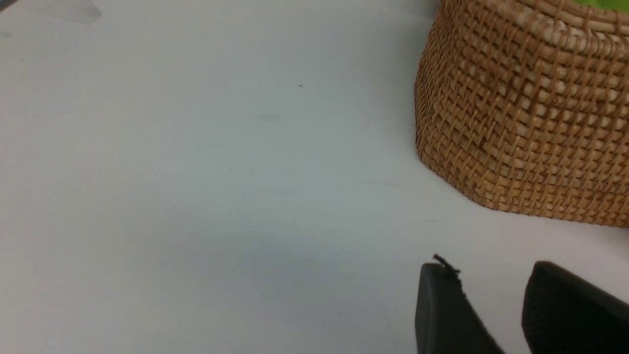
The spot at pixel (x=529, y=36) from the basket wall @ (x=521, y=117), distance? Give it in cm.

about 4.1 centimetres

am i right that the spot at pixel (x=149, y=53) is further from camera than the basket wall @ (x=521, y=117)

yes

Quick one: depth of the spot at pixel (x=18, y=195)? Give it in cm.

about 25.1 centimetres

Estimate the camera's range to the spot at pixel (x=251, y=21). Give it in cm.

about 41.8 centimetres

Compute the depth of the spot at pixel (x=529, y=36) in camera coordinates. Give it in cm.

about 20.9 centimetres

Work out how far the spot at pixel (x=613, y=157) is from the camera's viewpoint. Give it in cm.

about 23.6 centimetres

